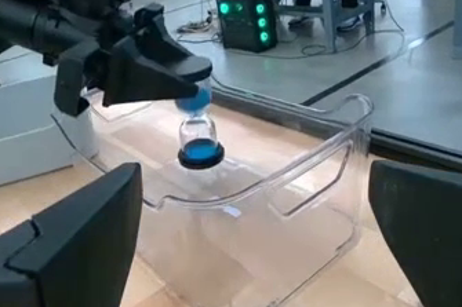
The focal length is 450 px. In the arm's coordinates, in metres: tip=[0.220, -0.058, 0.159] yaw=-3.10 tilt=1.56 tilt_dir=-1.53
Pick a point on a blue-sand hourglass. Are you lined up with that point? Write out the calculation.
Blue-sand hourglass: pixel (196, 131)
Spot straight below the gripper: below the image
Gap right in the image: about -0.052 m
Gap up in the image: about 0.292 m
Image right, in the arm's axes = (cos(yaw), sin(yaw)) = (cos(-3.10), sin(-3.10)) = (-0.999, -0.042)
Image up, in the arm's axes = (-sin(yaw), cos(yaw)) = (0.042, -0.999)
Move = gap right * image right + gap up * image up = -0.052 * (-0.999, -0.042) + 0.292 * (0.042, -0.999) = (0.064, -0.290) m
Goal = tip + move = (0.220, -0.058) + (0.064, -0.290) = (0.284, -0.348) m
Distance to move = sqrt(0.064^2 + (-0.290)^2) = 0.297 m
Lined up (within 0.02 m)? 0.297 >= 0.02, so no
